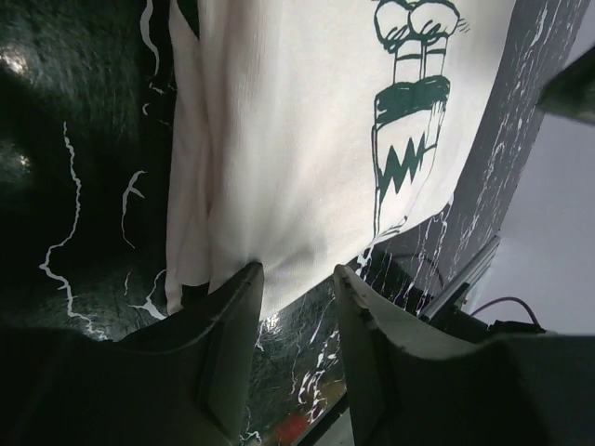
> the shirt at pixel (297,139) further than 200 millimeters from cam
no
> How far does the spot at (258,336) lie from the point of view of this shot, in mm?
about 207 millimeters
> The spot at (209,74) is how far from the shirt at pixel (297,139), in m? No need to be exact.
about 0.04 meters
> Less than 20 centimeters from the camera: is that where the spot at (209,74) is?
yes
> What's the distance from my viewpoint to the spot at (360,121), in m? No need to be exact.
about 0.15 meters
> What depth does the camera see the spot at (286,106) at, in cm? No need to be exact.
about 12 centimeters
